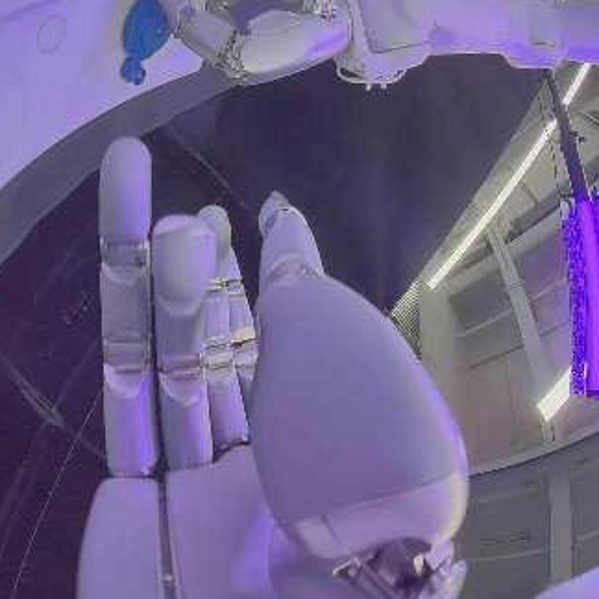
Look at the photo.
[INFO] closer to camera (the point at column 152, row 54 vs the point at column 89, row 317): point at column 152, row 54
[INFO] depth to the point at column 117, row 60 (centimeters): 15.3
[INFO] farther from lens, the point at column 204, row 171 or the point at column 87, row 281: point at column 204, row 171
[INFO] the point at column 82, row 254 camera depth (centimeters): 57.4
